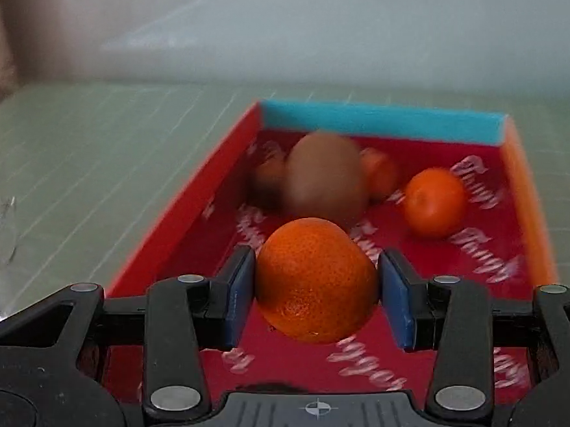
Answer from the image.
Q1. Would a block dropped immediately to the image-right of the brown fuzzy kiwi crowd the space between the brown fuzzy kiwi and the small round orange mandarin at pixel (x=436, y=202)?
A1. yes

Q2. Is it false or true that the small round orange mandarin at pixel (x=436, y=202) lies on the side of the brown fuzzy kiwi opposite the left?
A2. true

